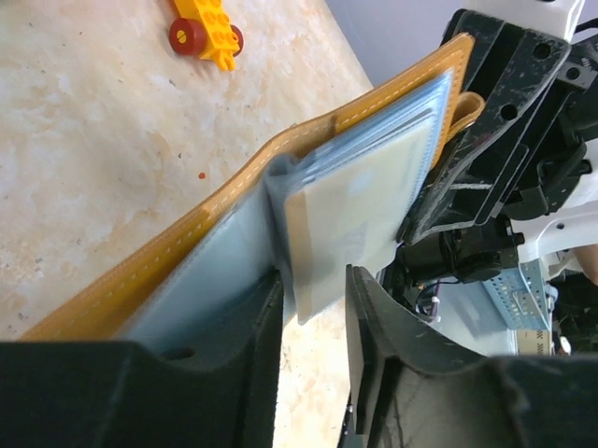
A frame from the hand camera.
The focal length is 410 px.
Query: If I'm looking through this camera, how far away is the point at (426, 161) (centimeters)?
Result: 14.4 cm
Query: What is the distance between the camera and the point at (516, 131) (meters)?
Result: 0.201 m
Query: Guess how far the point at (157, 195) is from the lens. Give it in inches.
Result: 10.8 in
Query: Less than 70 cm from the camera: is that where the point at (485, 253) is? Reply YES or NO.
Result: YES
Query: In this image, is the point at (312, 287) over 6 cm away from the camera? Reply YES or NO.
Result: YES
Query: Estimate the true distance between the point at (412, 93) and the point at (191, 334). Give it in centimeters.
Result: 8.9 cm
